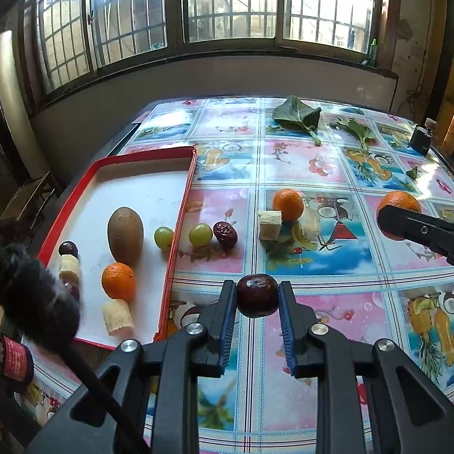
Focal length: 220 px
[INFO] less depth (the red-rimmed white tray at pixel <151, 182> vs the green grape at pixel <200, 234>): The green grape
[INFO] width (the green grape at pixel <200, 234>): 2.5 cm
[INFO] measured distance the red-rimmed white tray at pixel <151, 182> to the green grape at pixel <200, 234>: 14.7 cm
